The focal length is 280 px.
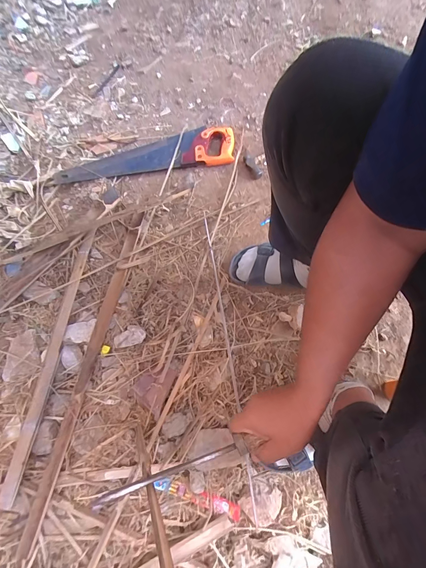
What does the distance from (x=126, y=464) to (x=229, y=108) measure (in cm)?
98.8

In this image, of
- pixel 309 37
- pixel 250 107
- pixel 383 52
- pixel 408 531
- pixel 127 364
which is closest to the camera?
pixel 408 531

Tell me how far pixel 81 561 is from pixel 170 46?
5.225ft

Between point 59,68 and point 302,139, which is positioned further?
point 59,68

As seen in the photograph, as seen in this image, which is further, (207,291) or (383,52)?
(207,291)

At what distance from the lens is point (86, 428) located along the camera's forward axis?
561mm

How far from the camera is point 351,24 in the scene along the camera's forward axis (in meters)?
1.082

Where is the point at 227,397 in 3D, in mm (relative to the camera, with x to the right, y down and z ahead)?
(30, 227, 563)

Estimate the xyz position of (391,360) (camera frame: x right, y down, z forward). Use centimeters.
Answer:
(40.4, 17.3, 63.5)

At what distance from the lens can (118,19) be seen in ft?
3.963

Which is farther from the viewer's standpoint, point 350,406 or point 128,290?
point 128,290

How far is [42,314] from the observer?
66.0cm

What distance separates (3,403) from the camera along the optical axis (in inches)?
22.90

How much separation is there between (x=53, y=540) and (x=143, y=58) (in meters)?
1.434

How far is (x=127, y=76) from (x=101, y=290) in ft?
2.791

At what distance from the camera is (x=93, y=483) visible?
53.2 cm

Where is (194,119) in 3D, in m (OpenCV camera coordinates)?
(-0.060, -0.527, 0.899)

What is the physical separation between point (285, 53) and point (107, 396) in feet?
4.108

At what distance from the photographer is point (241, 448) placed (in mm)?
380

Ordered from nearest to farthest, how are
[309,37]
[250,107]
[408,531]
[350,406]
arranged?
[408,531] < [350,406] < [250,107] < [309,37]

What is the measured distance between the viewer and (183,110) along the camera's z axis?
909 millimetres

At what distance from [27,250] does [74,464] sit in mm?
486

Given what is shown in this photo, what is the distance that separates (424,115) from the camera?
0.803 feet
